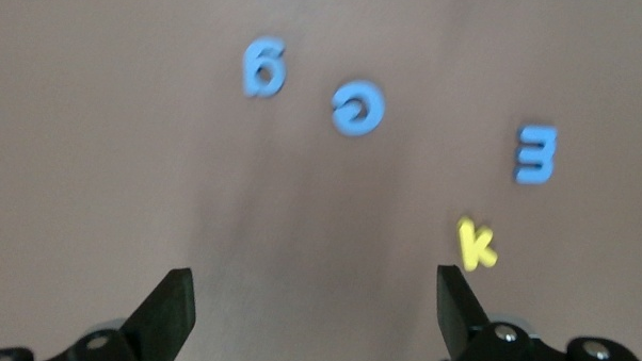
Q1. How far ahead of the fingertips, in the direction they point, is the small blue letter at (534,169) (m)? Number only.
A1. 0.108

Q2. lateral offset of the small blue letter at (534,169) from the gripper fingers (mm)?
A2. right by 138

